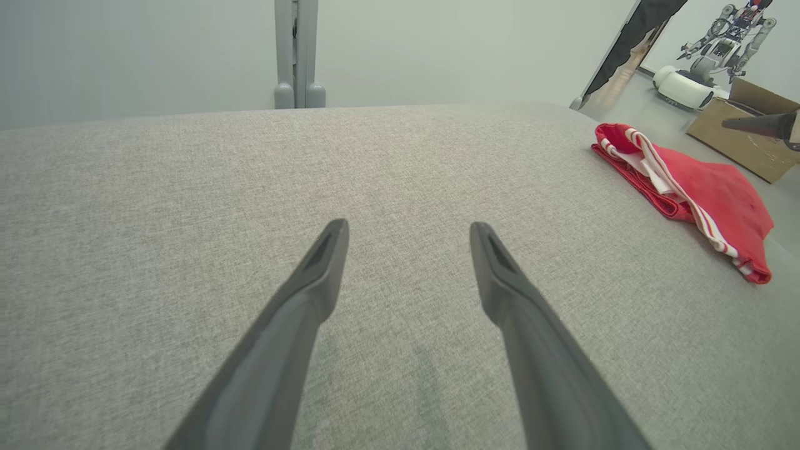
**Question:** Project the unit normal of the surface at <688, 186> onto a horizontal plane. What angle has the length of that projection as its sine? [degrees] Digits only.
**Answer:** 14

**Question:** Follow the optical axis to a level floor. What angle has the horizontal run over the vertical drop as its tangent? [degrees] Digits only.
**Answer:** 46

